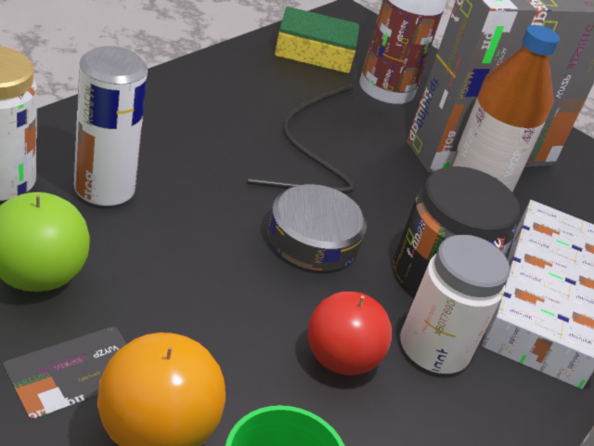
### I want to know how far the jar located at [455, 303] is from the camera. Reply in plain English.
The depth is 63 cm.

### Work out how far pixel [497, 25] is from the camera's viewpoint. Reply in plain English.
Roughly 79 cm from the viewpoint.

### distance camera the sponge located at [317, 39]
Reply in plain English.
Maybe 100 cm.

### what depth is pixel [59, 95] at
Reply in plain English.
Maybe 206 cm.

### How far into the scene is the can located at [109, 124], counting from the camera? Reply in plain English.
It's 70 cm away.

### Find the real distance, not the image one, between the sponge located at [317, 39] and the jar located at [455, 303]. Reply in plain English.
Roughly 46 cm.

